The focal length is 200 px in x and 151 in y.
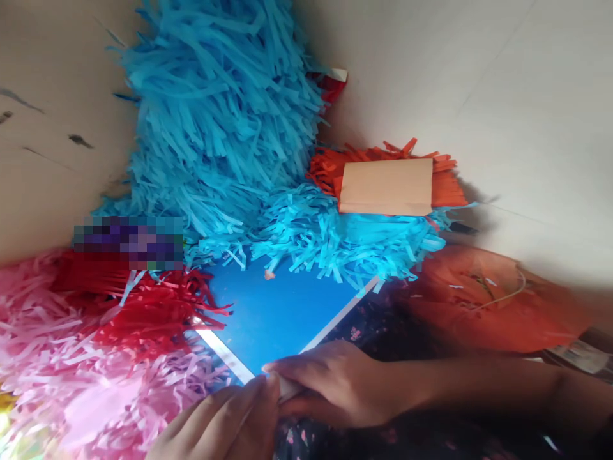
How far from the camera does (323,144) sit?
537mm

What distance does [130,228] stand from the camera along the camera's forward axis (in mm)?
381

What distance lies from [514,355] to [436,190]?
1.865ft

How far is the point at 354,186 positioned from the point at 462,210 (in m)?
0.30

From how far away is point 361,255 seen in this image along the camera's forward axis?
0.38 m

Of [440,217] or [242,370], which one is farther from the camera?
[440,217]

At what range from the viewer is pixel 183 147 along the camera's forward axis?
1.042 feet

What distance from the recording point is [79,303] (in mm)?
384

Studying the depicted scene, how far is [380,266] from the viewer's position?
371mm

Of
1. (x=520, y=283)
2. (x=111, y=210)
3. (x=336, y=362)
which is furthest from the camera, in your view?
(x=520, y=283)

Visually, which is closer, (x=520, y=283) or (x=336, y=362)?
(x=336, y=362)

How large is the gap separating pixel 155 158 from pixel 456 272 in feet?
2.72

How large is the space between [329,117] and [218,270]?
53.4cm

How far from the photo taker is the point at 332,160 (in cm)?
47.1

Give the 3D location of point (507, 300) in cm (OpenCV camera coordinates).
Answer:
(52.5, 24.5, 57.1)

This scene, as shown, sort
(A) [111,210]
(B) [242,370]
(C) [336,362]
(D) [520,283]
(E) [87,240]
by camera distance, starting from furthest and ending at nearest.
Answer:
(D) [520,283]
(A) [111,210]
(E) [87,240]
(B) [242,370]
(C) [336,362]

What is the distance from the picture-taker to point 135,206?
0.41m

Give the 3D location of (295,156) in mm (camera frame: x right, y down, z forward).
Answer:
(-25, -201, 415)

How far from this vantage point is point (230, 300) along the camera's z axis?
0.38m

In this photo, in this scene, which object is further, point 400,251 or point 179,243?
point 179,243

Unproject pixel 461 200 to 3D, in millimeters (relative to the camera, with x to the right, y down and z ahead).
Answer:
(300, -77, 418)

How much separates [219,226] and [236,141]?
0.21 meters

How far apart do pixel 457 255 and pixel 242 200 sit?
0.63 meters
